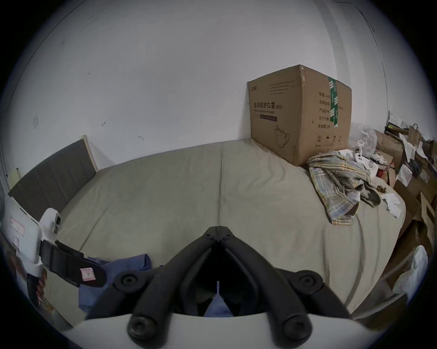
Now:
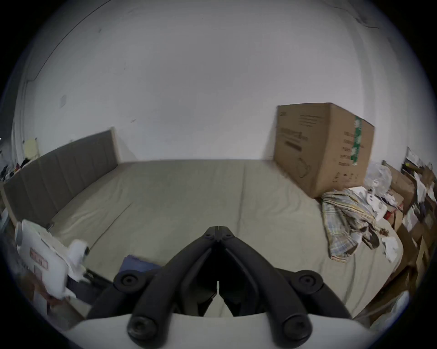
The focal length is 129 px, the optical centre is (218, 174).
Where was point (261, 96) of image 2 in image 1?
[228, 76]
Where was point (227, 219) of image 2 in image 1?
[207, 200]
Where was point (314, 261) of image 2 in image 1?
[314, 229]
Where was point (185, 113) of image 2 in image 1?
[153, 106]
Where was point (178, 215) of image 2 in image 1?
[155, 207]
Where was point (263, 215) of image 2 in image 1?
[246, 189]
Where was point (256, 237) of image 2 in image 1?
[241, 213]
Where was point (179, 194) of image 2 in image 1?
[155, 186]
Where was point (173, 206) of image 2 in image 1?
[149, 199]
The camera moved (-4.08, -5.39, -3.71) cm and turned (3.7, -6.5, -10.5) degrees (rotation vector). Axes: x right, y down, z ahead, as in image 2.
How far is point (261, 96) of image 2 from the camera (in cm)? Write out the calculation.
Same point in image 1: (228, 76)
Lens distortion: too large to triangulate
Depth by eye ≈ 88.5 cm
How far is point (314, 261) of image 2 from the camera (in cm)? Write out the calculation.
Same point in image 1: (314, 229)
Lens distortion: too large to triangulate
Depth by eye ≈ 26.0 cm
